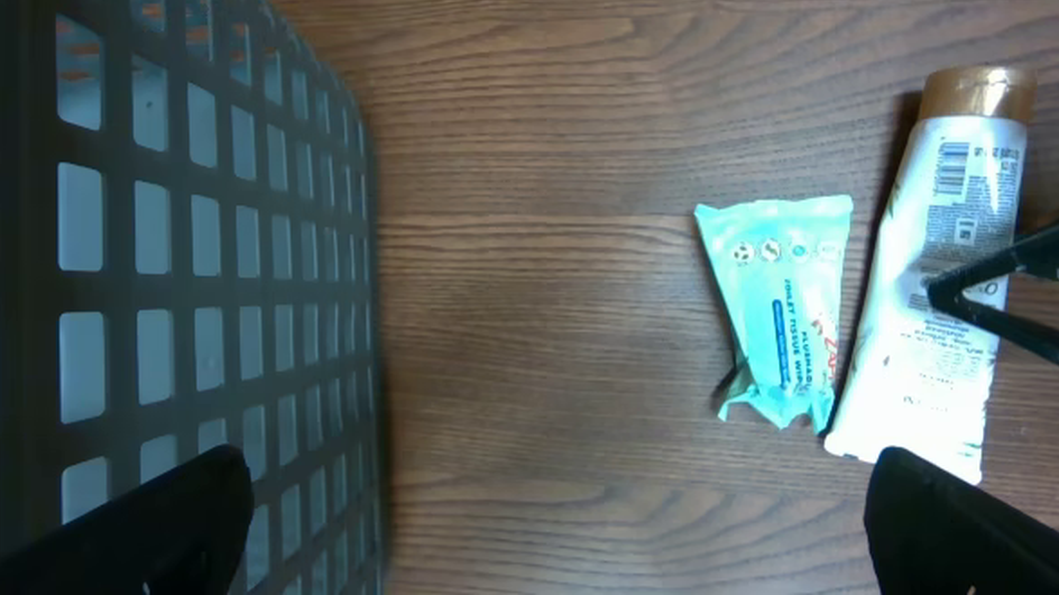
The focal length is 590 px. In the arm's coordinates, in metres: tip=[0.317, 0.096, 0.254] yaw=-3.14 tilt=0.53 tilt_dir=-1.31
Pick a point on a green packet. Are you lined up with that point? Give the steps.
Green packet: pixel (773, 240)
Where the gripper would land: (611, 354)
Gap right in the image: about 0.090 m
Gap up in the image: about 0.066 m
Image right, in the arm's axes = (cos(yaw), sin(yaw)) = (cos(-3.14), sin(-3.14)) = (-1.000, -0.002)
Image up, in the arm's axes = (-sin(yaw), cos(yaw)) = (0.002, -1.000)
Move = gap right * image right + gap up * image up = 0.090 * (-1.000, -0.002) + 0.066 * (0.002, -1.000) = (-0.090, -0.066) m
Target = tip + move = (0.317, 0.096) + (-0.090, -0.066) = (0.227, 0.030) m
Distance to move = sqrt((-0.090)^2 + (-0.066)^2) = 0.112 m
Lined up (within 0.02 m)? 0.112 >= 0.02, so no
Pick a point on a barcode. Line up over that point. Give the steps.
Barcode: pixel (953, 150)
Where the gripper would land: (611, 354)
Gap right in the image: about 0.173 m
Gap up in the image: about 0.109 m
Image right, in the arm's axes = (cos(yaw), sin(yaw)) = (cos(-3.14), sin(-3.14)) = (-1.000, -0.002)
Image up, in the arm's axes = (-sin(yaw), cos(yaw)) = (0.002, -1.000)
Move = gap right * image right + gap up * image up = 0.173 * (-1.000, -0.002) + 0.109 * (0.002, -1.000) = (-0.173, -0.109) m
Target = tip + move = (0.317, 0.096) + (-0.173, -0.109) = (0.144, -0.013) m
Distance to move = sqrt((-0.173)^2 + (-0.109)^2) = 0.204 m
Lined up before the move (within 0.02 m)? 0.204 >= 0.02, so no
